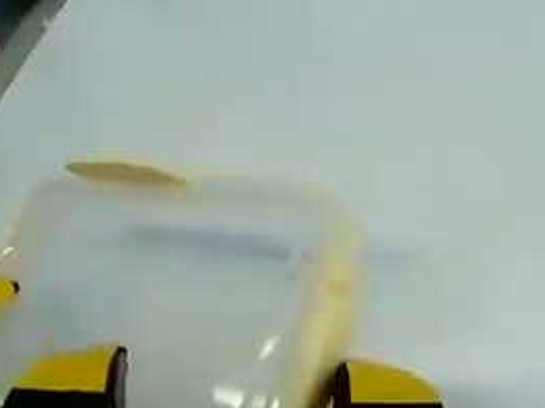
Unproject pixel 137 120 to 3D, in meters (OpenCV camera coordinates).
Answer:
(-0.101, -0.062, 0.309)

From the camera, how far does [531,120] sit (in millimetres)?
169

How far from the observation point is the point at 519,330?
13.4 centimetres

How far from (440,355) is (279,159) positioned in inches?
5.03

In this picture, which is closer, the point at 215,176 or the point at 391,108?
the point at 391,108

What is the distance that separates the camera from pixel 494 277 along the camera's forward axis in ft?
0.487

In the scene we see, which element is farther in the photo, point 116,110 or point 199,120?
point 116,110

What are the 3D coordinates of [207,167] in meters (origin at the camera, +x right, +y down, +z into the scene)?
(-0.037, -0.021, 0.247)

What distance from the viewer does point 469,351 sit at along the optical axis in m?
0.140

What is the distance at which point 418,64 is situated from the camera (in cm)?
21.6

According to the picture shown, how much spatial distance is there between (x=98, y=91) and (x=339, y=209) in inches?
10.92

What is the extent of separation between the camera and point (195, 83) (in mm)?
299

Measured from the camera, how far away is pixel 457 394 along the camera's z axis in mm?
134

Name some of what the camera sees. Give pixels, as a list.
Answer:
- container (178, 291)

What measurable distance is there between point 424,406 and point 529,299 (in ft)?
0.258

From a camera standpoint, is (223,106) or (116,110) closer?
(223,106)

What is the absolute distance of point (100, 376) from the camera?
93 mm

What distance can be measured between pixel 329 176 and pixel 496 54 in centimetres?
11.0
